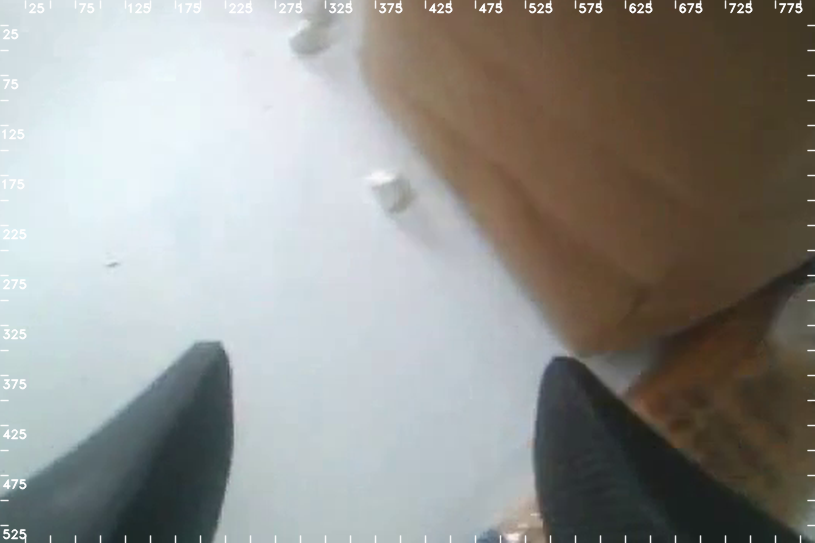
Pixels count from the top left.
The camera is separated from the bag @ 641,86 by 23.2 cm.
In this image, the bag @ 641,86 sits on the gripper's right.
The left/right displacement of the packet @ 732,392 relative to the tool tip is 16.1 cm right.
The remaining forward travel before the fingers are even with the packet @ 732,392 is 20.0 cm.
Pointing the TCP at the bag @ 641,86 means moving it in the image up.
